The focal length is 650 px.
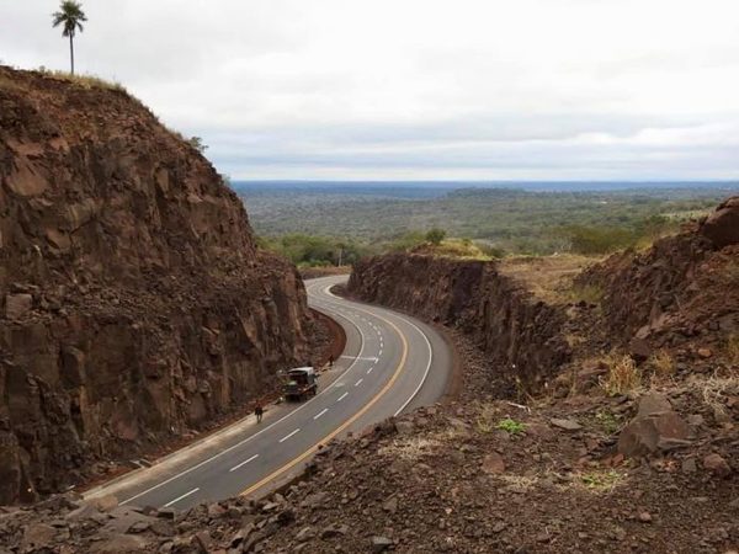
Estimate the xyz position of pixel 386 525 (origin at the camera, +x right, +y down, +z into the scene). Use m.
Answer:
(0.22, 3.26, 8.57)

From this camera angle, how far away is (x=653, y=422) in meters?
9.99

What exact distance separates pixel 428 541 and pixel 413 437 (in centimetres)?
284

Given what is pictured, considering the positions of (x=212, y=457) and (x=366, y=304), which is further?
(x=366, y=304)

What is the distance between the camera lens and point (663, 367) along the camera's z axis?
44.6ft

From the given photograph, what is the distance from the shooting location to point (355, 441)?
11.6m

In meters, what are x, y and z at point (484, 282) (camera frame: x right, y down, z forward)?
(9.41, 0.45, 53.28)

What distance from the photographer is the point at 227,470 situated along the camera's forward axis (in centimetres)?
2606

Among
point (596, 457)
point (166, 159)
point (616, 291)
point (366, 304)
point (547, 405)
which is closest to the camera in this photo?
point (596, 457)

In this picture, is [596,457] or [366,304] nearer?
[596,457]

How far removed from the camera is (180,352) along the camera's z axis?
3056 centimetres

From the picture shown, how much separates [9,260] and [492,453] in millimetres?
20976

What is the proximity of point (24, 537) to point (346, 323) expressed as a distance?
47.1 meters

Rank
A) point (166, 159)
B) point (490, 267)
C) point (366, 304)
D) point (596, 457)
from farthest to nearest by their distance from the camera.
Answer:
1. point (366, 304)
2. point (490, 267)
3. point (166, 159)
4. point (596, 457)

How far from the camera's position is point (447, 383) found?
127ft

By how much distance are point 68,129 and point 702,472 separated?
28.9 meters

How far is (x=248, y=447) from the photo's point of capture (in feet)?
94.6

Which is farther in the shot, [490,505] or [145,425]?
[145,425]

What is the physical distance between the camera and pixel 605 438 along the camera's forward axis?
416 inches

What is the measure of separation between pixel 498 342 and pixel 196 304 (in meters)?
20.4

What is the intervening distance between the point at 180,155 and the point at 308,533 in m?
30.2

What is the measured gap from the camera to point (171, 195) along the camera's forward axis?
1345 inches

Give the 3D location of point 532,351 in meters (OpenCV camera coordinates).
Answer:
(8.28, 3.78, 33.09)
